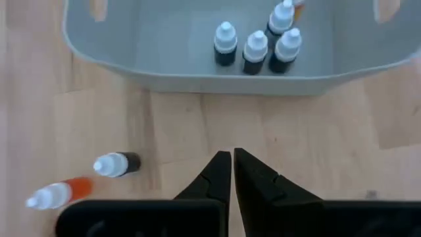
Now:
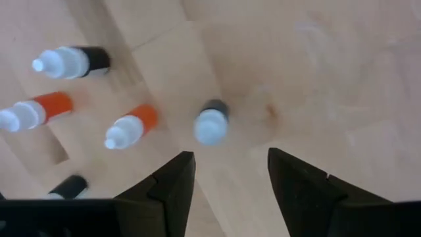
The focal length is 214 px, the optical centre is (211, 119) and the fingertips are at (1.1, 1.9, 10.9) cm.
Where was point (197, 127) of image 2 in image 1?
out of view
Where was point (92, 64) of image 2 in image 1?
[129, 168]
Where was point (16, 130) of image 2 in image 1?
[45, 208]
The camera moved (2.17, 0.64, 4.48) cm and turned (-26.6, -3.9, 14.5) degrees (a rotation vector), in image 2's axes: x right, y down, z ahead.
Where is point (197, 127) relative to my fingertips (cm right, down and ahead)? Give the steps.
Same point in image 1: out of view, so can't triangulate
Depth by eye ≈ 11.3 cm
Right of the camera = (x - centre x) * depth / focal length = (197 - 211) * 11.3 / 214 = -0.7 cm
Down from the camera = (y - centre y) * depth / focal length = (127 - 119) * 11.3 / 214 = 0.4 cm
From the fingertips = (right, down, depth) - fingertips = (-0.7, 0.4, 11.3) - (1.1, 1.9, 10.9) = (-1.8, -1.5, 0.4) cm
Would closing now pinch that exact spot? maybe
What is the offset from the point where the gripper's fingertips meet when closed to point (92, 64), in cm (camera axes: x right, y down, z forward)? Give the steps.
Same point in image 1: (129, 168)
Lens distortion: small
Without the rotation = (129, 168) rotated by (26.6, 3.9, -14.5) degrees = (148, 85)
Parallax in x = 148 - 92 = 56 px
Pixels from centre = 148 - 211 = -63 px
Depth = (focal length * move right - pixels from centre * move ahead) / parallax = (214 * 2.17 - (-63) * 4.48) / 56 = (464.38 - (-282.24)) / 56 = 746.62 / 56 = 13.3 cm
Right of the camera = (x - centre x) * depth / focal length = (92 - 211) * 13.3 / 214 = -7.4 cm
Down from the camera = (y - centre y) * depth / focal length = (64 - 119) * 13.3 / 214 = -3.4 cm
From the fingertips = (right, down, depth) - fingertips = (-7.4, -3.4, 13.3) - (1.1, 1.9, 10.9) = (-8.5, -5.3, 2.4) cm
Would closing now pinch that exact spot? no
